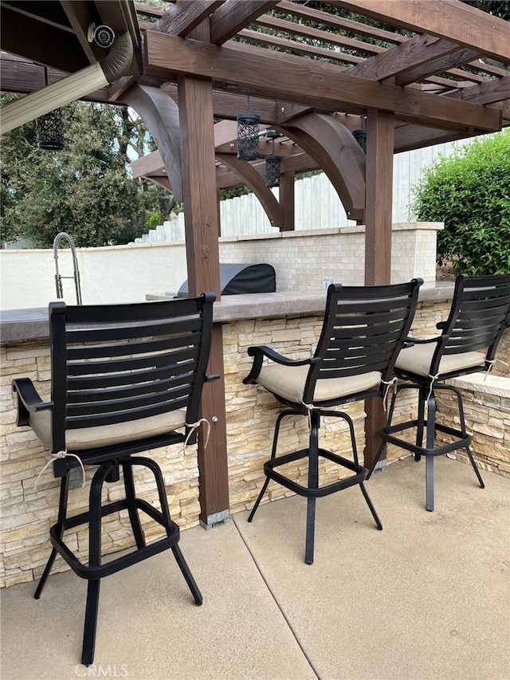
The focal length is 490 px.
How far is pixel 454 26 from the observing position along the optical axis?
2.22 metres

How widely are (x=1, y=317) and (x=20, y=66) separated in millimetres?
1777

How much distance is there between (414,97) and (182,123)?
1.54m

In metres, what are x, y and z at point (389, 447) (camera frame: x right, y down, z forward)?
(0.88, 0.71, 3.21)

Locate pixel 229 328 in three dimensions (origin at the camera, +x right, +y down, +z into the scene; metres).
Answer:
(-0.13, -0.06, 2.47)

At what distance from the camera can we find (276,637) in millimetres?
1755

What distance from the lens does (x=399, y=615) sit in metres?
1.84

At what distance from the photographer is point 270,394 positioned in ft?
8.70

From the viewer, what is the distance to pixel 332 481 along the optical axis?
298 cm

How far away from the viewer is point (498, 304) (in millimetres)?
2520

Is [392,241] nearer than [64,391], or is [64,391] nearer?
[64,391]

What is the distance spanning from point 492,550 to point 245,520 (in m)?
1.18

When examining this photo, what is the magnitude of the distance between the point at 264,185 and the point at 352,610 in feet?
15.9

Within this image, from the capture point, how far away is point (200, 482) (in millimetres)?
2473

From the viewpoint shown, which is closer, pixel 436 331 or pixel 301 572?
pixel 301 572

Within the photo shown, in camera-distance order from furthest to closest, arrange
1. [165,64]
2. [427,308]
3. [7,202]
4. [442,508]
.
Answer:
[7,202], [427,308], [442,508], [165,64]

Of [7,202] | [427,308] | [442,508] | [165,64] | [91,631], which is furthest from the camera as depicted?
[7,202]

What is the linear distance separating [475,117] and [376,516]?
2707mm

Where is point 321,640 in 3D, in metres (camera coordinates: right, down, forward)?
(0.24, 1.06, 1.73)

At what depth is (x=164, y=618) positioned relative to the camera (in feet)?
6.07

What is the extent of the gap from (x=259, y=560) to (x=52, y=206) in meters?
11.6

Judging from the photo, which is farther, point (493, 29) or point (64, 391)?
point (493, 29)

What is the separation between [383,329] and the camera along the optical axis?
2.10 meters
